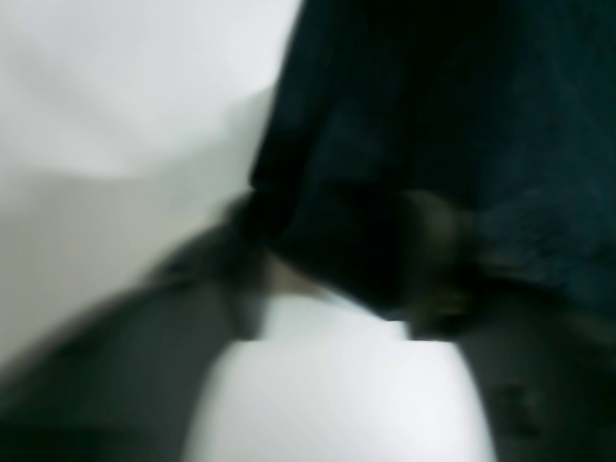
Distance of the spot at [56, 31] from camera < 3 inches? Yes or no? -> no
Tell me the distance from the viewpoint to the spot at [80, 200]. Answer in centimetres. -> The camera sees the spot at [80, 200] at a depth of 11.1 centimetres.
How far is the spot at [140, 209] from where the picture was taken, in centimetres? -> The camera sees the spot at [140, 209] at a depth of 11.3 centimetres.
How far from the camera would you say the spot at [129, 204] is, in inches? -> The camera is separated from the spot at [129, 204] by 4.4 inches.
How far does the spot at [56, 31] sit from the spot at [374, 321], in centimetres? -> Between the spot at [374, 321] and the spot at [56, 31], the distance is 13.6 centimetres.
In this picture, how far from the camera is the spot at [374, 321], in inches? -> The estimated depth of the spot at [374, 321] from the camera is 4.8 inches.
